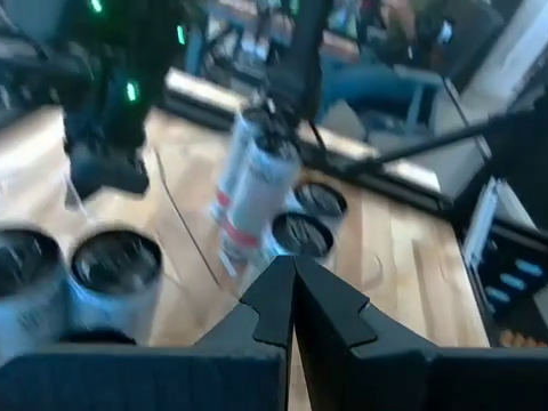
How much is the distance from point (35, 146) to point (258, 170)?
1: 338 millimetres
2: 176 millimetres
1: 338 millimetres

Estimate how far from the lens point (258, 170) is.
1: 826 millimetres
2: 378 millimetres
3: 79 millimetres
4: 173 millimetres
2: 378 millimetres

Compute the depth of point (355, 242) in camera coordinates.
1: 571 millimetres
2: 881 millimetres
1: 571 millimetres

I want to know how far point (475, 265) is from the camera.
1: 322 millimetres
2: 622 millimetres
2: 622 millimetres

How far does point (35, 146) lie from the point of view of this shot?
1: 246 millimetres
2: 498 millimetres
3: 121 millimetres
2: 498 millimetres

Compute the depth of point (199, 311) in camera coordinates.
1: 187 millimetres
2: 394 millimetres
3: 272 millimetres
2: 394 millimetres

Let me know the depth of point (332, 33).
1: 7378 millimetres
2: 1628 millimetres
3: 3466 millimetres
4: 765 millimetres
2: 1628 millimetres

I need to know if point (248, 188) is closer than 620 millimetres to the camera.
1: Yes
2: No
1: Yes

